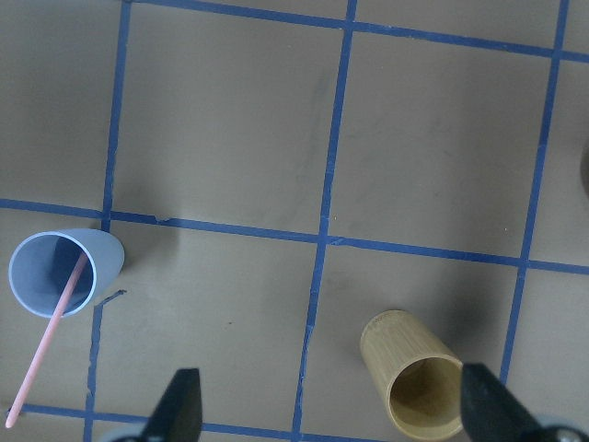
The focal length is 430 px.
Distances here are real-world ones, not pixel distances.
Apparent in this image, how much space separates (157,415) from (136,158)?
407mm

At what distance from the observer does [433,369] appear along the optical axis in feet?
1.52

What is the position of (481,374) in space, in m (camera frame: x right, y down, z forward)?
(0.058, 0.048, 0.134)

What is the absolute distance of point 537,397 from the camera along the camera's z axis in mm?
513

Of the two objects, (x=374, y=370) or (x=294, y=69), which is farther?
(x=294, y=69)

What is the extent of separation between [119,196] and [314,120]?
235 mm

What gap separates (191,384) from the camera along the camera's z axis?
0.13 metres

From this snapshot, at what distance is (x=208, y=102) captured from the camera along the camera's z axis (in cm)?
47.2

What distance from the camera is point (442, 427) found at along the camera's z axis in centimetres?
38.9

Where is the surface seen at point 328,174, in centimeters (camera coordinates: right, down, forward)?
(3.6, -5.3, 48.3)

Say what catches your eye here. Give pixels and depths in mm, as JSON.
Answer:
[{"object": "cup", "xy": [65, 273], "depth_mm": 455}, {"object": "chopstick", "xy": [44, 344], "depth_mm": 369}]

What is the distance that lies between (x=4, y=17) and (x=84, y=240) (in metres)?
0.28

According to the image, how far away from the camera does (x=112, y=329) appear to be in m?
0.49

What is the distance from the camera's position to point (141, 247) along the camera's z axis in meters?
0.49

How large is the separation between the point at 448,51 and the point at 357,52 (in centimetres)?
10.1

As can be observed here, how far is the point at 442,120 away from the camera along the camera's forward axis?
0.48 m

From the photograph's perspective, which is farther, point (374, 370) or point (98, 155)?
point (98, 155)
